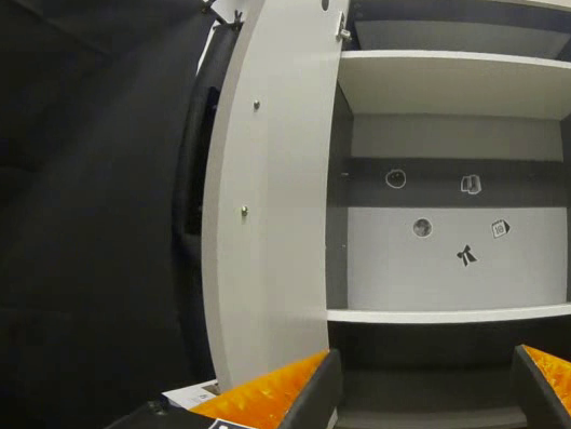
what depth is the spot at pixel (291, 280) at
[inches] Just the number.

13.9

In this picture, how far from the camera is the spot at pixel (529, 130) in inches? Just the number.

22.0

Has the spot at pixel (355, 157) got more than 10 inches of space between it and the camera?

yes

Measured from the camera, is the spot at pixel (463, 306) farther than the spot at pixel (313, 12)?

yes

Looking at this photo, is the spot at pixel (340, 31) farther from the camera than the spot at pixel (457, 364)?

no

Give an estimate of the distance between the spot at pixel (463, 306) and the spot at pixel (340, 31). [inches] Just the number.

25.1

